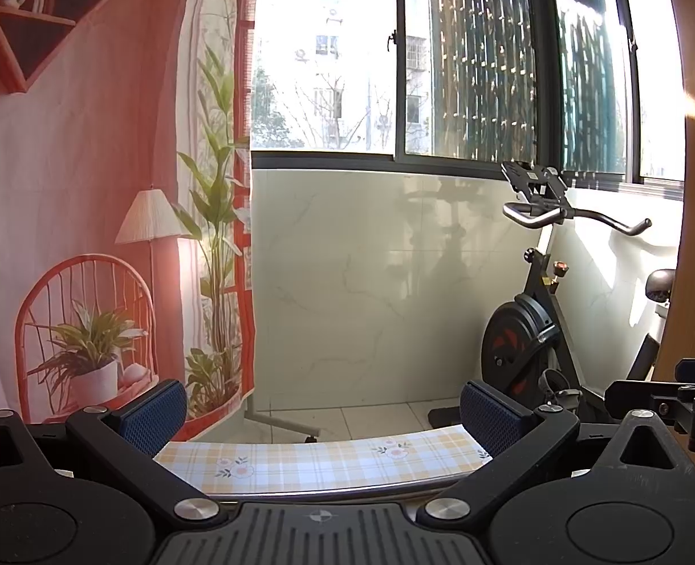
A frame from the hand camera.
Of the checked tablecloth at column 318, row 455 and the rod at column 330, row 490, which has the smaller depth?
The rod.
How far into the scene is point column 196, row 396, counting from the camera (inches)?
Approximately 46.6 in.
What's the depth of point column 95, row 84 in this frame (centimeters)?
Approximately 71.1 cm.
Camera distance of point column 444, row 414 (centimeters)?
Approximately 172.8 cm.
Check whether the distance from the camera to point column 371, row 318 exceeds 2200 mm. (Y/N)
N.
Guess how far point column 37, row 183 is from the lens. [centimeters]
Approximately 62.4 cm.
